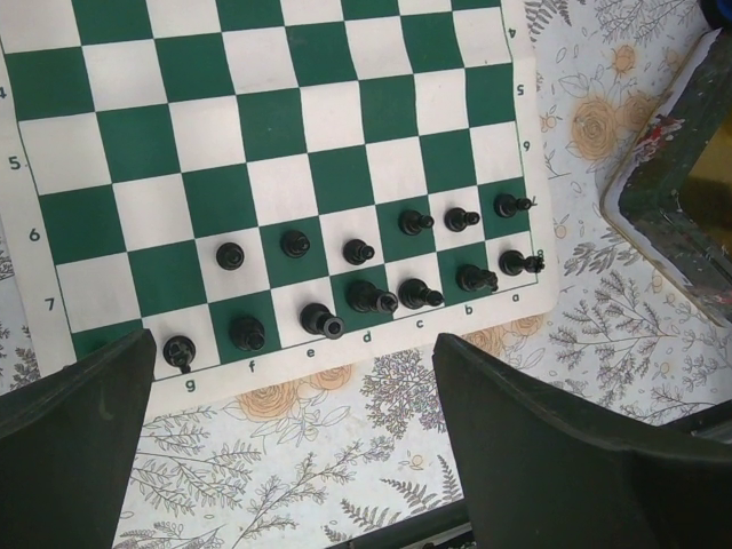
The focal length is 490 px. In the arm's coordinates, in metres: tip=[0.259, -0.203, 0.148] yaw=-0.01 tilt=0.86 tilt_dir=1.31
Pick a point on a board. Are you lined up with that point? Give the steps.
Board: pixel (195, 125)
Where the gripper would land if it went straight down: (230, 301)
Offset right in the image ≈ -0.020 m
Offset up in the image ≈ 0.099 m
Image right, in the arm's axes = (cos(yaw), sin(yaw)) = (cos(-0.01), sin(-0.01)) = (1.000, -0.010)
Image up, in the arm's axes = (-sin(yaw), cos(yaw)) = (0.010, 1.000)
Move = offset right · image right + offset up · image up = -0.020 · (1.000, -0.010) + 0.099 · (0.010, 1.000) = (-0.019, 0.099) m
New position = tip + move = (0.259, -0.203) + (-0.019, 0.099) = (0.240, -0.104) m
Length of the move = √((-0.019)² + 0.099²) = 0.101 m
Lined up (within 0.02 m)? 0.101 ≥ 0.02, so no
